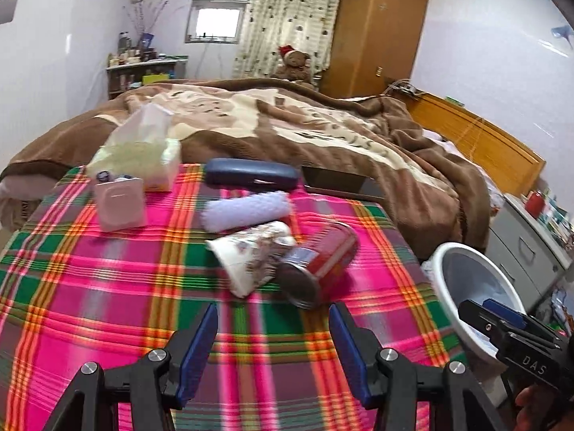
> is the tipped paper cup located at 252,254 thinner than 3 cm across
No.
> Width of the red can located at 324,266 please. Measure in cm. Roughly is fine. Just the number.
9
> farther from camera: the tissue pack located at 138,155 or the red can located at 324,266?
tissue pack
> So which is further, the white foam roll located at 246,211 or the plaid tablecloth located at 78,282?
white foam roll
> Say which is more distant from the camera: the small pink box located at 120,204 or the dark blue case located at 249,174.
dark blue case
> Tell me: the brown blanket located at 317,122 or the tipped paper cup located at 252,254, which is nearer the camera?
tipped paper cup
